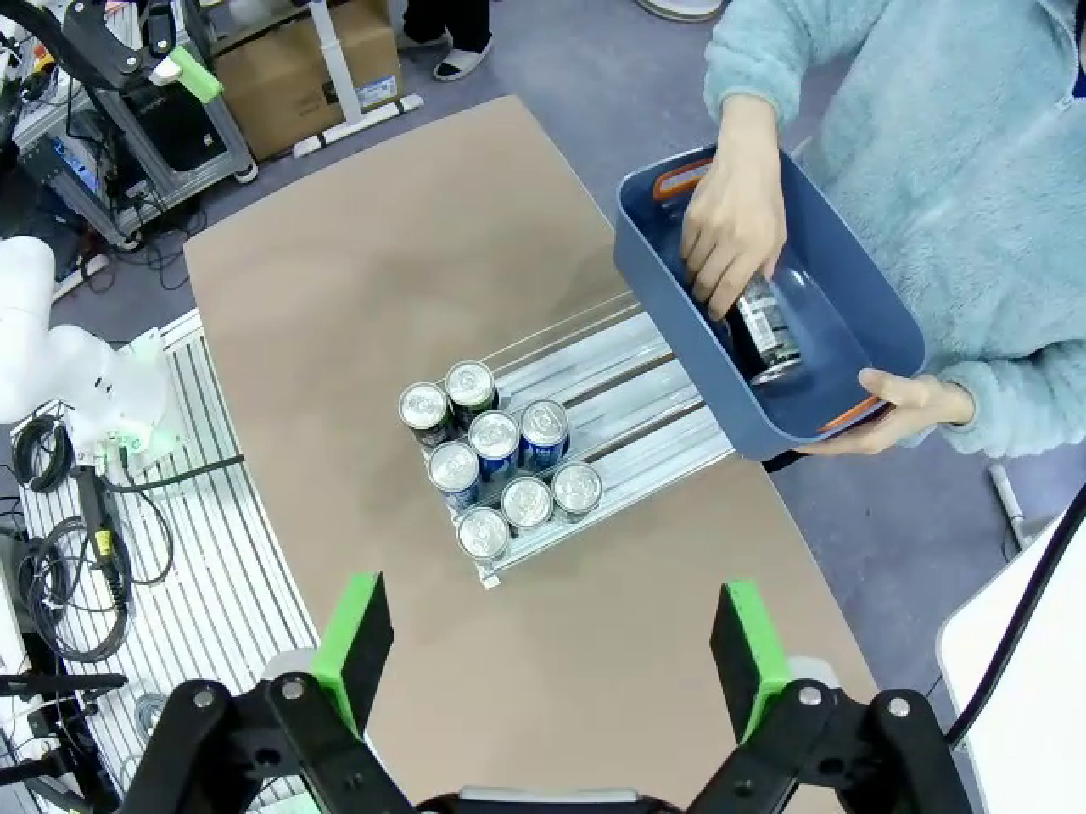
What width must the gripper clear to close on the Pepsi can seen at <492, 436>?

~1.9 inches

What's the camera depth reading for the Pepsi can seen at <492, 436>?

~24.1 inches

